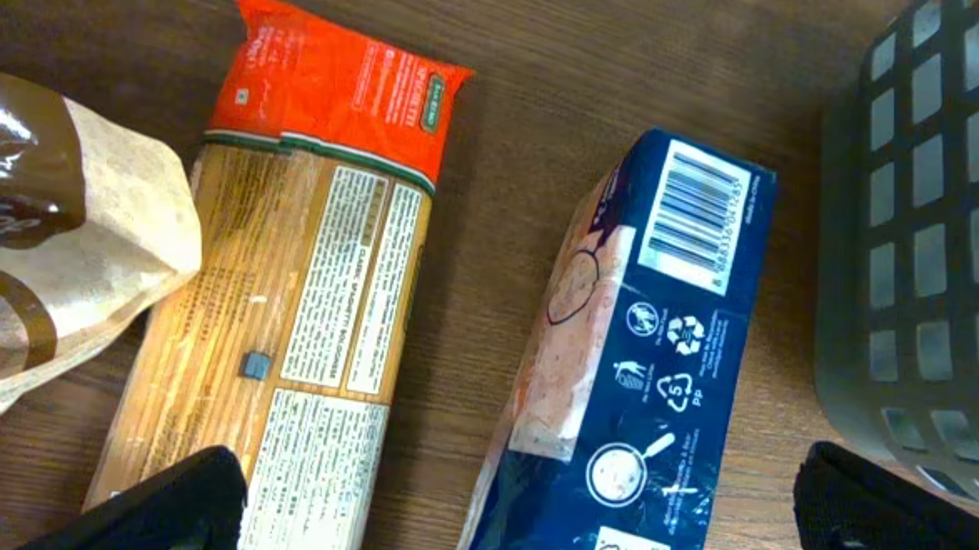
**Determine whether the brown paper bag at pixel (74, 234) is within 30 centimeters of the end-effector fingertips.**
yes

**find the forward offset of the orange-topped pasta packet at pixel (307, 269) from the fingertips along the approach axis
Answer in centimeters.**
Counting only the direction the gripper points, the orange-topped pasta packet at pixel (307, 269) is ahead of the jaw tips by 9.3 centimeters.

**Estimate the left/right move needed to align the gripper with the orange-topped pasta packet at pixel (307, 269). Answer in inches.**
To line the gripper up with the orange-topped pasta packet at pixel (307, 269), it needs to move 3.0 inches left.

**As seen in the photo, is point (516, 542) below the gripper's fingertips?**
Yes.

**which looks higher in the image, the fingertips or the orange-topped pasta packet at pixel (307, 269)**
In the image, the orange-topped pasta packet at pixel (307, 269) appears higher than the fingertips.

